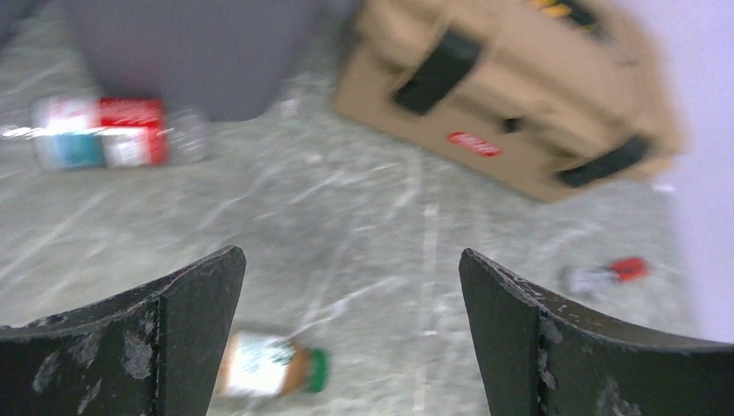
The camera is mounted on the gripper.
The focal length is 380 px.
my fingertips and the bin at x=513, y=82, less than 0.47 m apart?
yes
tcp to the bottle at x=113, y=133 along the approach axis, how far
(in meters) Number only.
0.173
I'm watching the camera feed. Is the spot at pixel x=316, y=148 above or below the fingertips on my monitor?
above
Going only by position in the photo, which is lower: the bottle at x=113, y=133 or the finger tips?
the finger tips
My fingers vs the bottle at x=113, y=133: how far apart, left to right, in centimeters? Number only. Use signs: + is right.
-21.6
